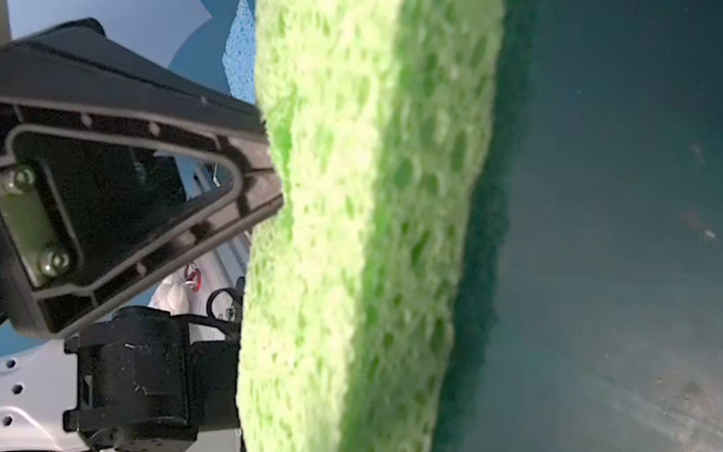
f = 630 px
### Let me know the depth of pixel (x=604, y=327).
It's roughly 25.8 centimeters from the lens.

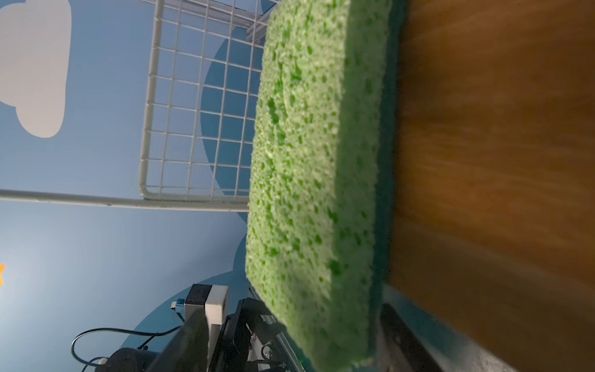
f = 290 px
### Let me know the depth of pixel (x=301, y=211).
It's roughly 9.7 centimeters from the lens.

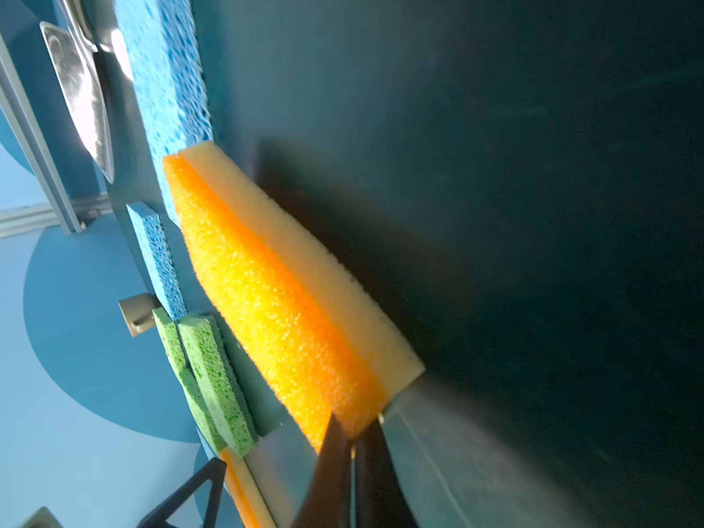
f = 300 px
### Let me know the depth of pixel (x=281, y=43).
It's roughly 9.0 centimeters from the lens.

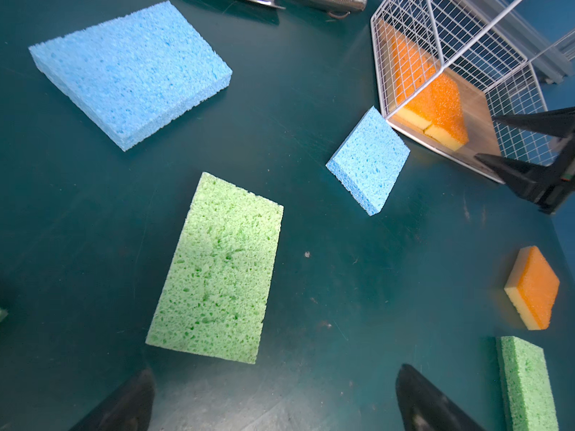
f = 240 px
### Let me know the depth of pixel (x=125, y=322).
It's roughly 14.2 centimeters from the lens.

